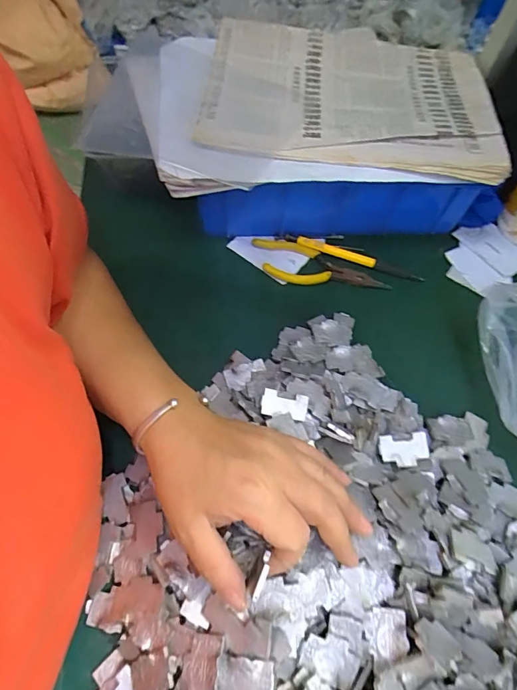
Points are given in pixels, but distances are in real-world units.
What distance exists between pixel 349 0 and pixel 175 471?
2860 millimetres

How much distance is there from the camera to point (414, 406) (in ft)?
1.200

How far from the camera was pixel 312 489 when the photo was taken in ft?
0.839

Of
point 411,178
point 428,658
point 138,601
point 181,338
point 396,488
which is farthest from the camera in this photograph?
point 181,338

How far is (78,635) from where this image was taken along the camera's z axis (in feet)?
0.905

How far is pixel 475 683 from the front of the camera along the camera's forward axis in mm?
244

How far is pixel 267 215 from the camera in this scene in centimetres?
44.0

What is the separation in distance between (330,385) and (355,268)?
14.6cm

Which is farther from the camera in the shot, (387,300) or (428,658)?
(387,300)

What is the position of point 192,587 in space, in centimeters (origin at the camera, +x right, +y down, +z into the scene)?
(-4.2, 15.3, 26.3)

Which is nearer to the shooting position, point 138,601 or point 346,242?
point 138,601

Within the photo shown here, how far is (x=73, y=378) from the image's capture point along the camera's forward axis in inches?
9.87

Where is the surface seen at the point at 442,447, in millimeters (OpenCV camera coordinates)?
(148, 82, 337)

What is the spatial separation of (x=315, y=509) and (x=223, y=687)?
112mm

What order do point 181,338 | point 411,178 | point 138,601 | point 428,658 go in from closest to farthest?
1. point 428,658
2. point 138,601
3. point 411,178
4. point 181,338

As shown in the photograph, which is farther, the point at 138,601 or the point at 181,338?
the point at 181,338

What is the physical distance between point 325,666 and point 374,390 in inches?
7.58

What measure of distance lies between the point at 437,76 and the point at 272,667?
0.535 meters

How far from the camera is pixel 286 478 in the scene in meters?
0.250

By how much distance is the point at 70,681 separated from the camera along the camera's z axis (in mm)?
265

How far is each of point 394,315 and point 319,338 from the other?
0.307 ft

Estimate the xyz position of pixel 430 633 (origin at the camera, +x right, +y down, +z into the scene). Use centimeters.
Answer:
(10.4, 17.4, 25.2)

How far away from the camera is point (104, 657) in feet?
0.892
